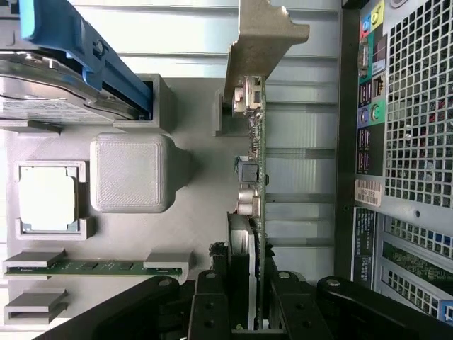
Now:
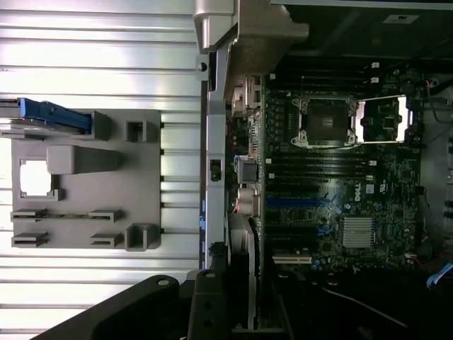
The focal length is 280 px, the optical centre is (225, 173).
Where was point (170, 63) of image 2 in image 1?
[279, 0]
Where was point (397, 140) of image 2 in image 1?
out of view
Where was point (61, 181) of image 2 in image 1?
[91, 204]
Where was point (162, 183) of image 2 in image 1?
hidden
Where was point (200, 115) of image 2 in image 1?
[331, 90]
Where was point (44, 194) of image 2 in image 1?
[63, 227]
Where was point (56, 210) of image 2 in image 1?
[84, 252]
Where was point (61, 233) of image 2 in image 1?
[91, 294]
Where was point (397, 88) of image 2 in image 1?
out of view
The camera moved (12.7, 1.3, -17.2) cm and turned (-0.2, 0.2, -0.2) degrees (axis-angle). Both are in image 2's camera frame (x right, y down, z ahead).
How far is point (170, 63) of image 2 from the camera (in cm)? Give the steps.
In image 1: (279, 0)
Lens distortion: small
Without the rotation = (279, 0) rotated by (0.2, -0.2, 0.2) degrees = (279, -1)
Disparity in x = 279 - 170 = 109 px
Pixels from centre = 279 - 225 = 54 px
Depth = (focal length · move right - pixels from centre · move ahead) / disparity = (280 · 12.7 - 54 · (-17.2)) / 109 = (3556 - (-928.8)) / 109 = 4484.8 / 109 = 41.1 cm
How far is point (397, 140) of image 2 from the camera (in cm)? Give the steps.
In image 1: out of view, so can't triangulate
Depth ≈ 35.7 cm
